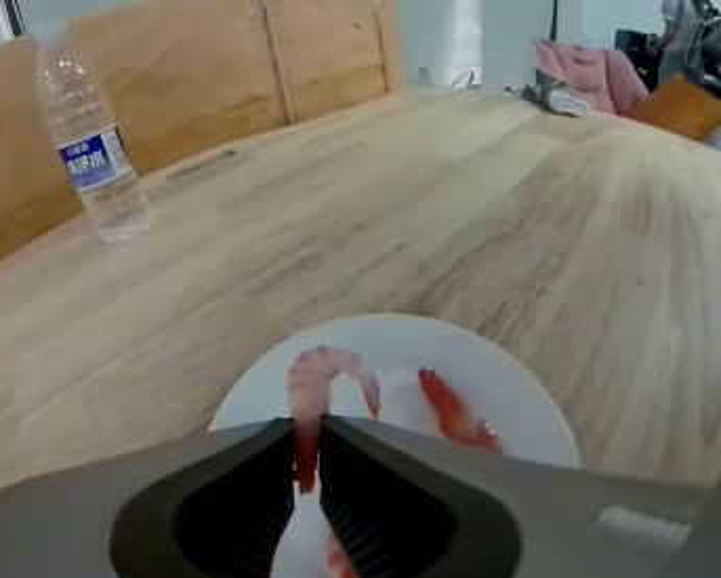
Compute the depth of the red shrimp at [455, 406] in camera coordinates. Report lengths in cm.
Around 13.8 centimetres.
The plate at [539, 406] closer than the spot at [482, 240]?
yep
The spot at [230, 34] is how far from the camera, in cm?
It's 42.7 centimetres away.
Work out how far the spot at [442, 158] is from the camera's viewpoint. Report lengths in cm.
Close to 37.1 centimetres.
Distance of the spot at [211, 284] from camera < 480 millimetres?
yep
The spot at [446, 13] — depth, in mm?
About 1179 millimetres.
